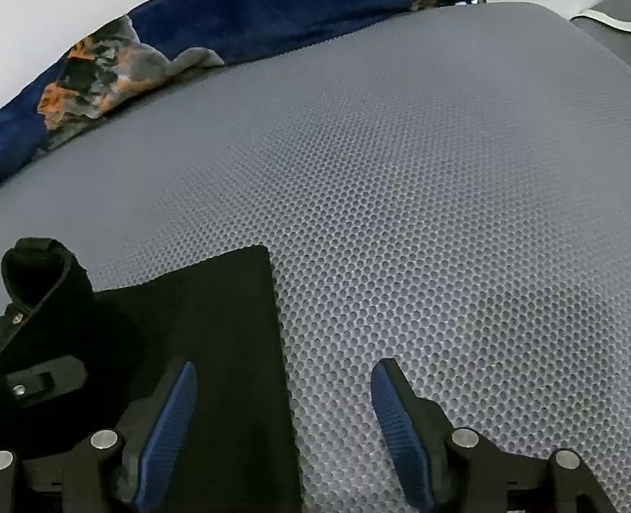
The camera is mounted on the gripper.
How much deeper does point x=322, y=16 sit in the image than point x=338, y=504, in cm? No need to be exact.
24 cm
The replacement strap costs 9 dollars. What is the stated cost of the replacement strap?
9 dollars
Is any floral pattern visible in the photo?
Yes, a floral pattern is visible.
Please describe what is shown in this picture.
The picture shows a gripper with two blue-padded fingers above a grey textured surface, with a piece of black material at the left and a dark blue fabric with a floral pattern at the top.
